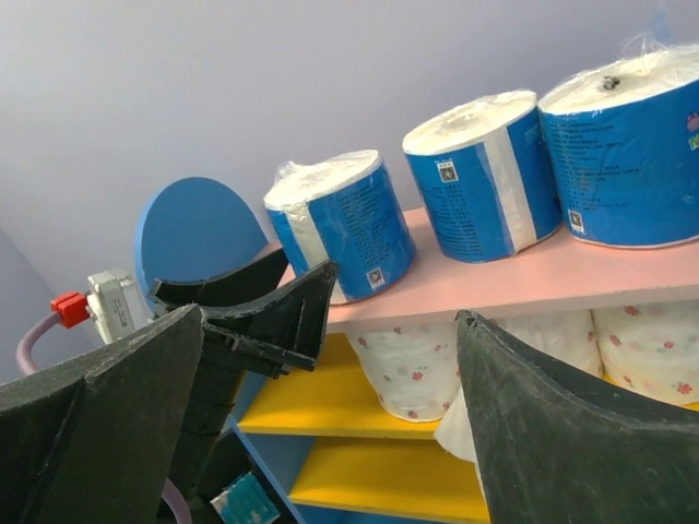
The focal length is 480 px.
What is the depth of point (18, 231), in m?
0.807
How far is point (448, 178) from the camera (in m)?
0.355
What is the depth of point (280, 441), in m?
0.604
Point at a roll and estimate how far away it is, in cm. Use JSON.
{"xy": [639, 117], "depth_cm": 27.4}
